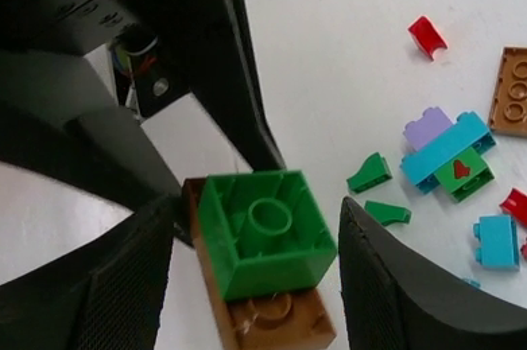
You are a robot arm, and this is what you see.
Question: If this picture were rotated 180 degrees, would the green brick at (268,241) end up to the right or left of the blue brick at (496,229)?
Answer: Right

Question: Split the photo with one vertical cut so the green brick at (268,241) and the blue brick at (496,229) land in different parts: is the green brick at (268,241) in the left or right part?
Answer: Left

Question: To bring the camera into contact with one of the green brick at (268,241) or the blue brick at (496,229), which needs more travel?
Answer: The blue brick

